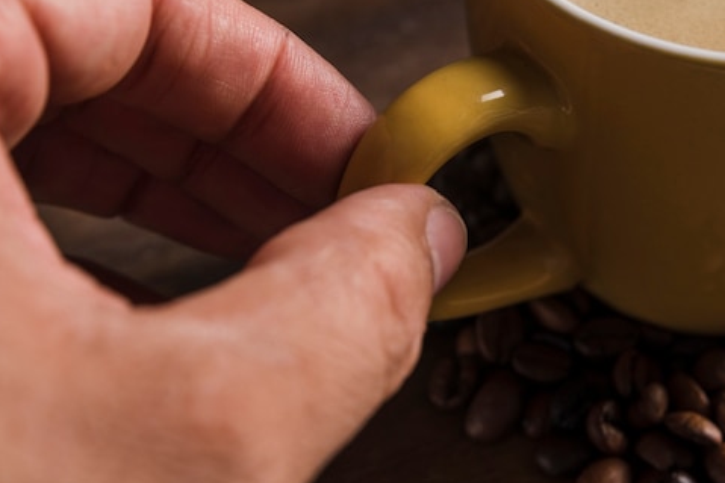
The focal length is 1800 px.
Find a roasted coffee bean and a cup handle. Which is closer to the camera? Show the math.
Roasted coffee bean: pixel (495, 408), depth: about 30.6 cm
Cup handle: pixel (451, 130), depth: about 26.3 cm
Compare the depths: 26.3 < 30.6
Closer to the camera: cup handle
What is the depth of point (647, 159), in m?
0.269
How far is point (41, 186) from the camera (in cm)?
32.2
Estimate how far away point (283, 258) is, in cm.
23.3
